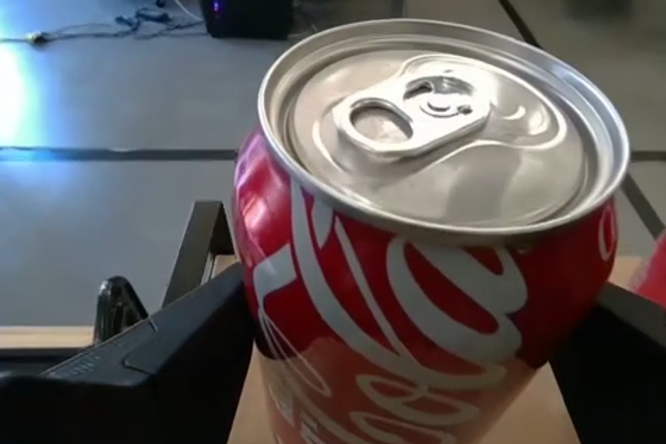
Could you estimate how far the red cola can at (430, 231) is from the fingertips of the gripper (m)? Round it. around 0.05 m
